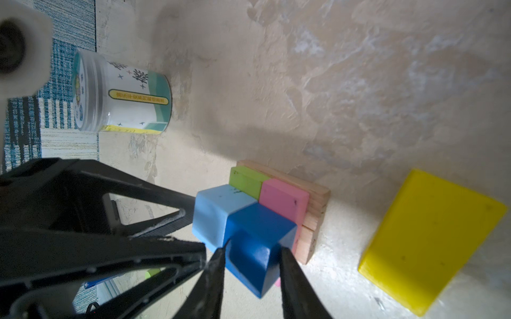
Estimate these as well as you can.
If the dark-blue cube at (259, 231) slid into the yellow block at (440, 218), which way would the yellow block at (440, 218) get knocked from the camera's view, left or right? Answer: right
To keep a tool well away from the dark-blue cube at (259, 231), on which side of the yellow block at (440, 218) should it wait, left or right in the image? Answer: right
